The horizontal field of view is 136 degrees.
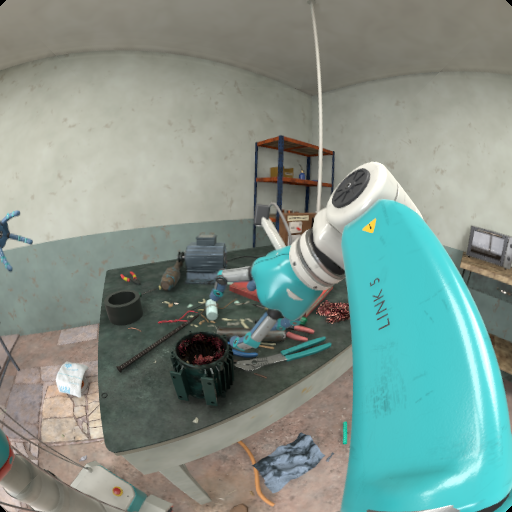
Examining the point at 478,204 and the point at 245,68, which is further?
the point at 245,68

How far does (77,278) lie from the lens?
4.996 ft

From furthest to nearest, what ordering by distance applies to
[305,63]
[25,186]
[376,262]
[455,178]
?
[305,63], [455,178], [25,186], [376,262]

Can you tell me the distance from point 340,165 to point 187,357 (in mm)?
2733

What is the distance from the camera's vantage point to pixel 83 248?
4.962 ft

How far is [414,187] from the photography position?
1704 millimetres

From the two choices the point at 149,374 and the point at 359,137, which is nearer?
the point at 149,374

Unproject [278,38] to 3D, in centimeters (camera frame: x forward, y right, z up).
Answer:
(124.4, 20.6, 199.1)

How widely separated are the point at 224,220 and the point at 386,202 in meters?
2.238

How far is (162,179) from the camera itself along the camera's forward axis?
1797 mm

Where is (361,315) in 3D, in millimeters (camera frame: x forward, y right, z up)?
(87, 48, -27)

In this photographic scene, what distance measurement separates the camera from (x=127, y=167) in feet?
5.173

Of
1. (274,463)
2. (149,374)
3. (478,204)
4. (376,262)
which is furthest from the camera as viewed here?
(478,204)

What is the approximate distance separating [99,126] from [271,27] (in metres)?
1.726

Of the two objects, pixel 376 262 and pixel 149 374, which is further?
pixel 149 374

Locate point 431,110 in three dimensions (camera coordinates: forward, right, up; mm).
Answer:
(1288, 1760, 1459)

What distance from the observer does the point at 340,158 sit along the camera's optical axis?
2.392m

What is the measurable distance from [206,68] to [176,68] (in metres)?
0.334

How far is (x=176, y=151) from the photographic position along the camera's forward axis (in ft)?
5.878

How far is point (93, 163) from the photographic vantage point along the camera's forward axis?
1381 millimetres

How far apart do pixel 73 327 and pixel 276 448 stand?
6.956 feet

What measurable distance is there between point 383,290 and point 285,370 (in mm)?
390

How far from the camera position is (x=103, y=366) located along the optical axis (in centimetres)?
34.8
